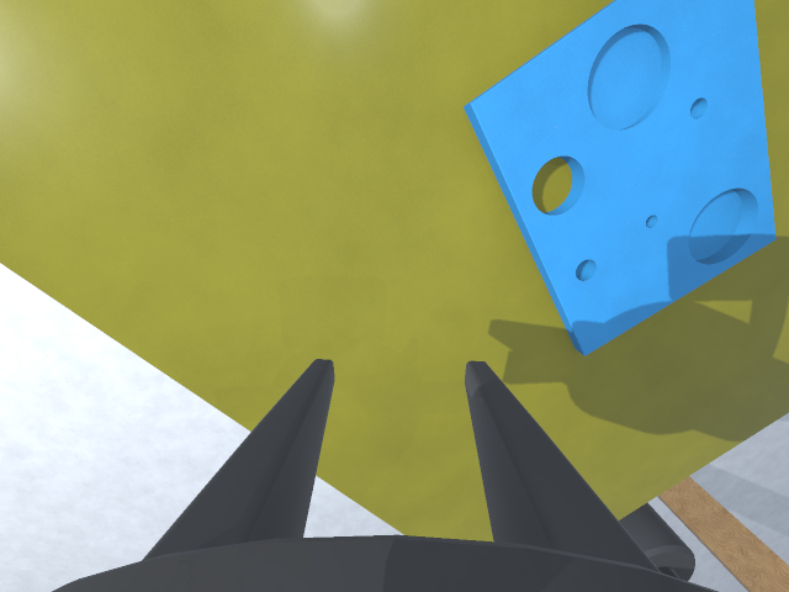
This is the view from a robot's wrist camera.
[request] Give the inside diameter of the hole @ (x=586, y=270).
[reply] 1.1 cm
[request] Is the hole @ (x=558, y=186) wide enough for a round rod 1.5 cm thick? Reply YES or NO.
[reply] YES
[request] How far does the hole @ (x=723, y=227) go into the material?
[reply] 0.7 cm
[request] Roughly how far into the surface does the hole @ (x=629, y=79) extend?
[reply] 0.4 cm
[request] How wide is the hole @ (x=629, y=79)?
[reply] 3.6 cm
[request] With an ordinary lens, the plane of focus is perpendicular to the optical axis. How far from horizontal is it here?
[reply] 24 deg
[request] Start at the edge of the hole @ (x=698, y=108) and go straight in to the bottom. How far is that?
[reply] 0.4 cm
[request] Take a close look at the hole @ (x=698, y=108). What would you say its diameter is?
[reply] 0.8 cm
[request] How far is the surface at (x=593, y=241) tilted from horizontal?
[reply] 0 deg
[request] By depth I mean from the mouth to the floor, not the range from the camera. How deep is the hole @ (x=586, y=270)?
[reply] 0.7 cm
